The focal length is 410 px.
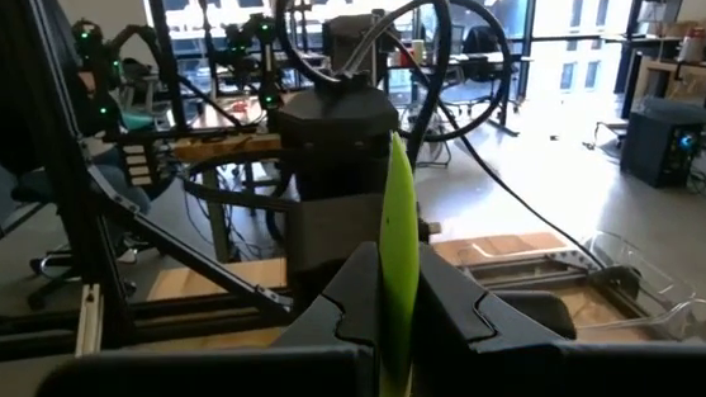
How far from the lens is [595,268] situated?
668mm

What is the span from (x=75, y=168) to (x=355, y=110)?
1.359ft

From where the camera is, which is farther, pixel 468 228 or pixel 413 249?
pixel 468 228

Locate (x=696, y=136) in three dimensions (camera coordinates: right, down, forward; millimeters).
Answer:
(2575, -465, 3006)

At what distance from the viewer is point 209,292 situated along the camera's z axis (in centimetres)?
68.6

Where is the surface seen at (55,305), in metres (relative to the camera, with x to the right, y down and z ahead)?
(-1.464, 0.524, 2.043)

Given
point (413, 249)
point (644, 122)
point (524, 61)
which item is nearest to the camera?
point (413, 249)

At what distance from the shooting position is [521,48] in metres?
4.428

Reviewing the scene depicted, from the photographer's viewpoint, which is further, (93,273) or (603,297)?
(603,297)

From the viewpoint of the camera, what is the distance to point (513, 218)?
2734mm

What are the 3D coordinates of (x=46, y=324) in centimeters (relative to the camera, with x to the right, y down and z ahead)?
(-44.9, 18.4, 60.8)

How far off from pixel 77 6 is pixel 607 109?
502.7 centimetres

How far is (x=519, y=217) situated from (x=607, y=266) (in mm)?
2209

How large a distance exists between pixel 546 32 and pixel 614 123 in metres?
1.218

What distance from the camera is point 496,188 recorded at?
3255 mm

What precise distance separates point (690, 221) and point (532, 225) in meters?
1.046

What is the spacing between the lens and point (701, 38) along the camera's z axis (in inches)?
126.97

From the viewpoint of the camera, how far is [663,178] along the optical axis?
3094 mm

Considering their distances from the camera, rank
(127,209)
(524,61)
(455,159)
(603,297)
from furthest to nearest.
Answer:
(524,61)
(455,159)
(603,297)
(127,209)

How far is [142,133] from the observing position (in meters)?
1.598

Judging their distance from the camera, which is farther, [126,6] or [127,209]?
[126,6]

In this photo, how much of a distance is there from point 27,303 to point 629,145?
13.986 feet

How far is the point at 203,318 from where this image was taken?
615 mm
